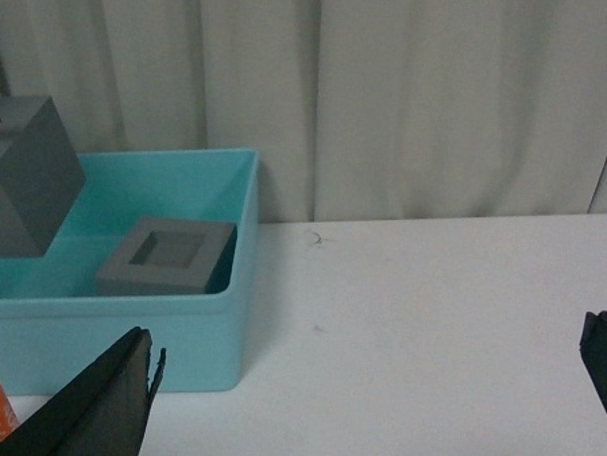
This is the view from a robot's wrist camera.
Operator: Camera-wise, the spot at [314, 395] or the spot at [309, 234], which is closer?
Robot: The spot at [314, 395].
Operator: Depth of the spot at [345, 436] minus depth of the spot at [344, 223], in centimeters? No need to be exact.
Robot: -23 centimetres.
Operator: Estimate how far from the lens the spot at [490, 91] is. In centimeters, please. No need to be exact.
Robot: 54 centimetres.
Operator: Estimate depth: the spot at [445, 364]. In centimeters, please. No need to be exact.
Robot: 44 centimetres.
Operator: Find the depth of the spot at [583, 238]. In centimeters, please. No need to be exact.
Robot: 59 centimetres.
